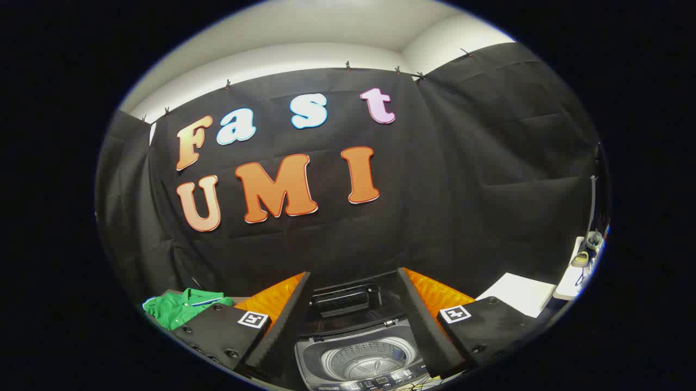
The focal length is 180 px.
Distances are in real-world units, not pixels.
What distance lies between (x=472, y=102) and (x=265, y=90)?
4.338ft

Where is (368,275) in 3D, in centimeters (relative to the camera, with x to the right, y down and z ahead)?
(9.1, 46.9, 92.0)

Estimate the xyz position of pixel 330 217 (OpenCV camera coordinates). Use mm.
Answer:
(-107, 83, 870)

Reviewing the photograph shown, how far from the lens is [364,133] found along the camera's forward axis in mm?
913

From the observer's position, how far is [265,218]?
804 mm

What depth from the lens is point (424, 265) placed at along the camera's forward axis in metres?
0.977

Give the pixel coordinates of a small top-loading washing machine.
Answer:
(359,355)

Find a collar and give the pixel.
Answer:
(205, 296)

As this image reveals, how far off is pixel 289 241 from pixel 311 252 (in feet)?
0.417

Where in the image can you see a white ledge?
(576, 274)

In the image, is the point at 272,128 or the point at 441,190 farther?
the point at 441,190

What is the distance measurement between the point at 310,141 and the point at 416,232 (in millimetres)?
813

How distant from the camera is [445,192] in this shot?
972 millimetres

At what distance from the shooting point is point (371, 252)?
3.007 feet

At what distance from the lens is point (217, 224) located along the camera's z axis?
0.744 meters

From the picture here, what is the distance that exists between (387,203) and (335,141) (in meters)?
0.464

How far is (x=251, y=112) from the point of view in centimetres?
77.8

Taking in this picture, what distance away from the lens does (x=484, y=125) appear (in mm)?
766

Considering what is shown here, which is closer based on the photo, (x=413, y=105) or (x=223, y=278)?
(x=223, y=278)
